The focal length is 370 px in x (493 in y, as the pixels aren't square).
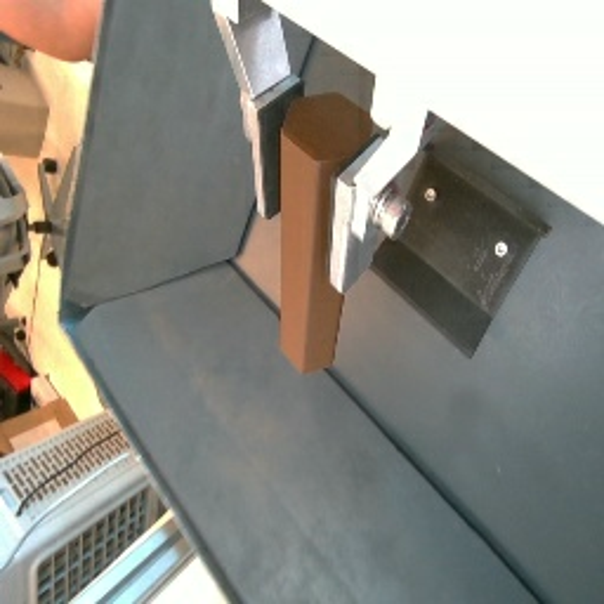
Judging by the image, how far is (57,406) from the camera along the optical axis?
227.7cm

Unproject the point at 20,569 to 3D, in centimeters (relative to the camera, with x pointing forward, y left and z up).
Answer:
(102.4, 77.1, -56.3)

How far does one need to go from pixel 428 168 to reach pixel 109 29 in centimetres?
35.2

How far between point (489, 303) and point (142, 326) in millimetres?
419

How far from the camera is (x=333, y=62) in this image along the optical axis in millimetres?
411

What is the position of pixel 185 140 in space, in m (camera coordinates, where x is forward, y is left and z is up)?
(0.443, 0.133, 0.147)

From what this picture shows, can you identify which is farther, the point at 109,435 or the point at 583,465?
the point at 109,435

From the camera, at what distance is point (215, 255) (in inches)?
19.97

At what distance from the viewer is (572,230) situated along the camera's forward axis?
31.6 centimetres

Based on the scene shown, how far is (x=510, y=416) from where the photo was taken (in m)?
0.358

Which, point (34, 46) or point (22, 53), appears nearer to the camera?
point (34, 46)

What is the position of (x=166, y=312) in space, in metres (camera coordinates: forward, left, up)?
(0.500, 0.175, -0.011)

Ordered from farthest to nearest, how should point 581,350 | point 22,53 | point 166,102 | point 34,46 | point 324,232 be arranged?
point 22,53
point 34,46
point 166,102
point 581,350
point 324,232

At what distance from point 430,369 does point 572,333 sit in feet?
0.417

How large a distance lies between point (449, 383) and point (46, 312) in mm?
2728

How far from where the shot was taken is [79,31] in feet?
2.336

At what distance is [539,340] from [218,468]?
345mm

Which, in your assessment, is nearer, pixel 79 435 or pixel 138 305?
pixel 138 305

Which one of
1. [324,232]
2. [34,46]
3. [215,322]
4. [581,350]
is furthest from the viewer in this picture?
[34,46]

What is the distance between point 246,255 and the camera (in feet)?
1.668

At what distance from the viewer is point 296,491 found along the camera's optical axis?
0.406 meters

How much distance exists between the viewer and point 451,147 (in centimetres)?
35.9

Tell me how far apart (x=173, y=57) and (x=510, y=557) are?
0.537 m
